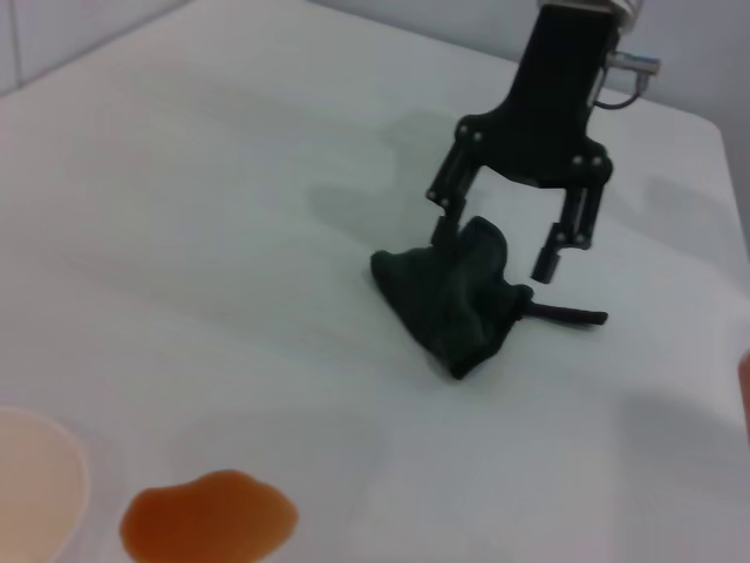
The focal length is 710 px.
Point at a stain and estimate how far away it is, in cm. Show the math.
Pixel: (225, 516)
Opposite edges: (124, 516), (297, 516)
Size in the image = 297 - 124 = 173 px
Physical size ≈ 7.4 cm
Depth = focal length · physical size / size in the image = 710 · 7.4 / 173 = 30.4 cm
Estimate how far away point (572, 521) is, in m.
0.356
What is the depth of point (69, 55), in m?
0.623
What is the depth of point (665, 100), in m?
0.844
